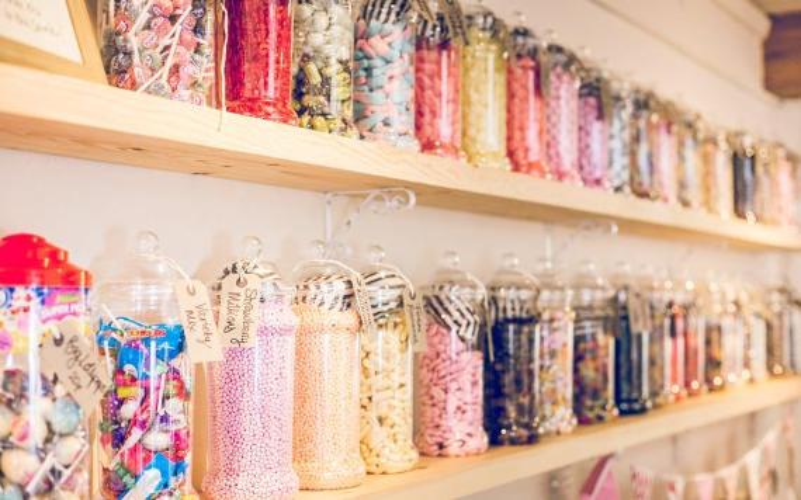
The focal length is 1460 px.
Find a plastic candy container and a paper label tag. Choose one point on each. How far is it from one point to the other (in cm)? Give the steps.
Plastic candy container: pixel (326, 377), depth ~ 166.8 cm
Paper label tag: pixel (76, 364), depth ~ 135.2 cm
Difference in the image plane ~ 21.9 cm
Depth difference = 166.8 - 135.2 = 31.6 cm
Distance = sqrt(difference in the image plane**2 + depth difference**2) = sqrt(21.9**2 + 31.6**2) = 38.4 cm
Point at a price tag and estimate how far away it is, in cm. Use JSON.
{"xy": [198, 322], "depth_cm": 147.7}
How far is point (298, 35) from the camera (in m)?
1.656
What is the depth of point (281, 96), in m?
1.590
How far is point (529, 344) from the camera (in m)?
2.009
